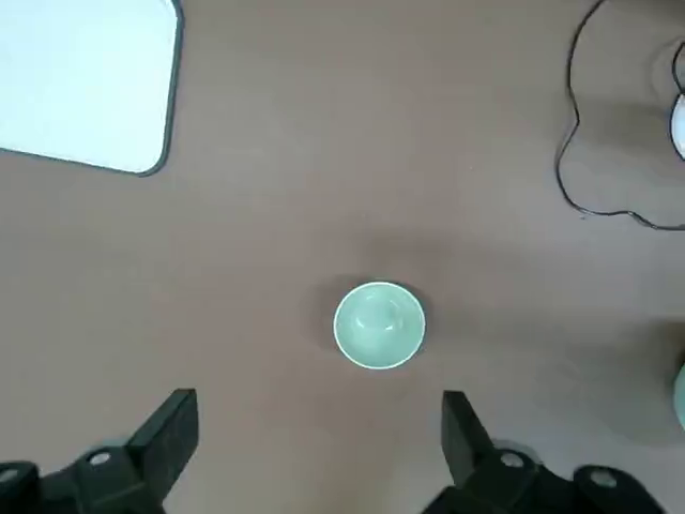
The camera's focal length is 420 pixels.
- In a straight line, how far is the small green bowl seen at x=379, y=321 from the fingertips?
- The small green bowl seen at x=379, y=321 is 435 millimeters away.
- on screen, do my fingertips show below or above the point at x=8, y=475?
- In the picture, the fingertips are above the point at x=8, y=475.
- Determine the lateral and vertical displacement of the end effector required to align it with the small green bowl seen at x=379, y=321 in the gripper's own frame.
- In the tool frame, pointing the fingers straight at the small green bowl seen at x=379, y=321 calls for a shift of 50 millimeters to the right and 86 millimeters down.
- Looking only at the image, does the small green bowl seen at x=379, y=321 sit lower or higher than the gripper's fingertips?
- The small green bowl seen at x=379, y=321 is higher in the image.
